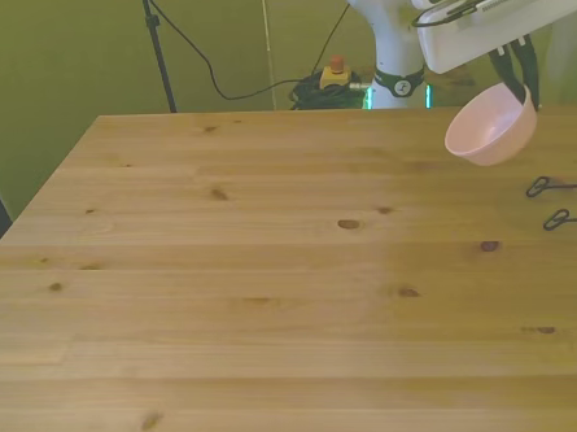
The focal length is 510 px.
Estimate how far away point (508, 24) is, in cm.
61.0
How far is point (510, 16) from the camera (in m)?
0.608
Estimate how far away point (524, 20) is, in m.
0.609
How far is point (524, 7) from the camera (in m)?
0.605
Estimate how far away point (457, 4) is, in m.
0.596
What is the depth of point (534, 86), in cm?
63.8
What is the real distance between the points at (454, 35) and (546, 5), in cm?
11.1
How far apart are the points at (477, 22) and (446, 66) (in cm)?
6.2
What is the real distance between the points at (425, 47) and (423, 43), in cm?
0.6
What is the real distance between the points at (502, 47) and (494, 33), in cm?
2.3
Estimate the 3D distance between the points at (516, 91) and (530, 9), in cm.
9.9
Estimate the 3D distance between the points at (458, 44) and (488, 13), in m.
0.049
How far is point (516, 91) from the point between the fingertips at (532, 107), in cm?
3.6
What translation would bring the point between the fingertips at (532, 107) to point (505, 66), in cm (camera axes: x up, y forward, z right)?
4.8, -2.5, -4.4
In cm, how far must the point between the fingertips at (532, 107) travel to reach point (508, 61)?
7.2
